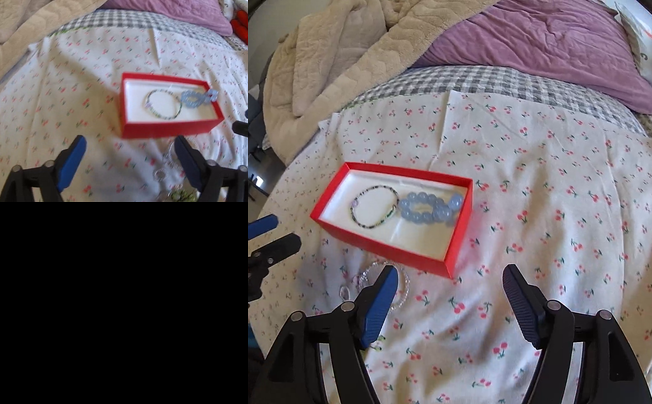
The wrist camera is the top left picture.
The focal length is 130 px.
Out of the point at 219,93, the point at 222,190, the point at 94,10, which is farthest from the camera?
the point at 94,10

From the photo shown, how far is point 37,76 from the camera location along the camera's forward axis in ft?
0.941

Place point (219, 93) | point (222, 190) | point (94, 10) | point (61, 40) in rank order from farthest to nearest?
point (94, 10) > point (61, 40) > point (219, 93) > point (222, 190)

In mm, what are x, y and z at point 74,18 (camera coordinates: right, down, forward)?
(-179, -290, 362)

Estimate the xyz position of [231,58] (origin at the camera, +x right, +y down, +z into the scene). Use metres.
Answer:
(0.420, -0.172, 0.353)

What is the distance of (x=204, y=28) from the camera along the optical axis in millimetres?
476

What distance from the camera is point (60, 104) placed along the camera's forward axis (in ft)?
0.746

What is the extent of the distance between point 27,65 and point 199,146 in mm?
466

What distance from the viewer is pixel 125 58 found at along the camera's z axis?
12.02 inches

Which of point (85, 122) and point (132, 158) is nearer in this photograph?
point (132, 158)

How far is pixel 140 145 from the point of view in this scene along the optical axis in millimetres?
196

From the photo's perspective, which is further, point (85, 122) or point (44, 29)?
point (44, 29)

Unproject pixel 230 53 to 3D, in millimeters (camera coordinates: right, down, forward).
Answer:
(438, -204, 371)

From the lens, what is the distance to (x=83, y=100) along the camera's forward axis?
0.233 meters

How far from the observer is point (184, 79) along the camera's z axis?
22.3 cm

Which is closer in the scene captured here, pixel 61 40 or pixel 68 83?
pixel 68 83

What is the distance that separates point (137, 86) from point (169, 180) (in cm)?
16.6

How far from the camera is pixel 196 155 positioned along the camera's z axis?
0.074 metres

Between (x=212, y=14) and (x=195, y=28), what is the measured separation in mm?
241

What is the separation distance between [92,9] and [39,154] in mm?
494

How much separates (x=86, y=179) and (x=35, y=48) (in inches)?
15.20

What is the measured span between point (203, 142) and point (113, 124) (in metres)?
0.174

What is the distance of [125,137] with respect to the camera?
190mm
